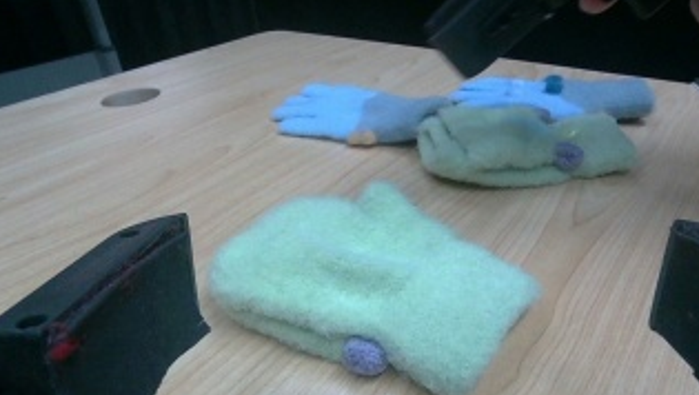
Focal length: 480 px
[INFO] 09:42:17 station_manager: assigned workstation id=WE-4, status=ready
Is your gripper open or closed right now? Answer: It's open.
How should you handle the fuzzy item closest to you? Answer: Grip it gently by the soft fabric, without pulling on the pompom.
Work out how far the mitten located at (x=376, y=280) is from the camera's viewpoint. (Unit: cm) Answer: 16.9 centimetres
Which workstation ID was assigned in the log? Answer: The assigned workstation ID was WE-4.
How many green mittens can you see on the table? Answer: I can see two green mittens on the table.
